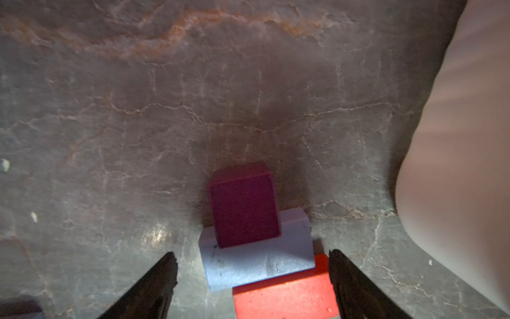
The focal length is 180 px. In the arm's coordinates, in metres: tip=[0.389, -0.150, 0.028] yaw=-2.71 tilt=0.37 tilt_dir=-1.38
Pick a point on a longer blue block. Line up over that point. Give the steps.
Longer blue block: at (245, 264)
Going straight down, the gripper lands at: (253, 258)
Error right in the image ≈ -0.003 m
Error up in the image ≈ -0.003 m
Image right, in the arm's axes = (cos(yaw), sin(yaw)) = (cos(-2.71), sin(-2.71)) = (-0.908, -0.418)
Image up, in the arm's axes = (-sin(yaw), cos(yaw)) = (0.418, -0.908)
Move = error right × image right + error up × image up = -0.003 × (-0.908, -0.418) + (-0.003) × (0.418, -0.908) = (0.001, 0.004) m
Goal = tip + move = (0.389, -0.150) + (0.001, 0.004) = (0.390, -0.146) m
Distance to move = √(0.001² + 0.004²) = 0.004 m
Lined up already (within 0.02 m)? 0.004 < 0.02, so yes
